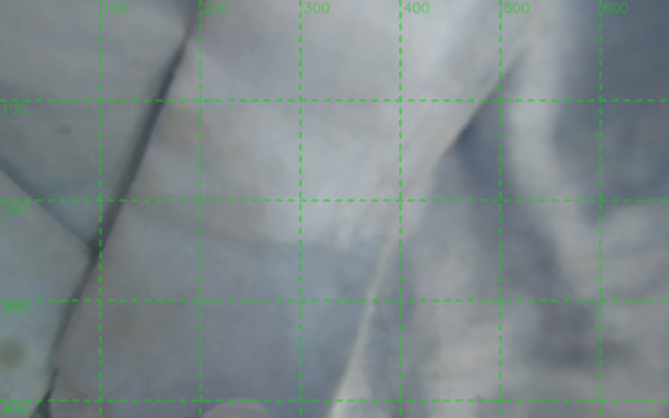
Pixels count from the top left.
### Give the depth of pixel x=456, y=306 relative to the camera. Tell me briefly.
3.9 in from the camera.

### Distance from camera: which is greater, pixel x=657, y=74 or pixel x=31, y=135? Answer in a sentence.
Pixel x=657, y=74 is the more distant one.

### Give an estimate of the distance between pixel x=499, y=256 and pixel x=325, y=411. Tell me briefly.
Roughly 1.9 in.

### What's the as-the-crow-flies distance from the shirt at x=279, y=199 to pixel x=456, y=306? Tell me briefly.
Approximately 1.8 in.

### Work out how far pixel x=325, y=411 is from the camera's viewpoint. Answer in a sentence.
Its depth is about 3.6 in.

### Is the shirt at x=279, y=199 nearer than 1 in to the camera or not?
No.

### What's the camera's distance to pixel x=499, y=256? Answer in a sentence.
It's 3.9 in away.

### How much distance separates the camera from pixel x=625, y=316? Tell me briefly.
Close to 4.1 in.

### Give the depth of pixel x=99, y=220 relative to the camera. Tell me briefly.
Around 3.2 in.

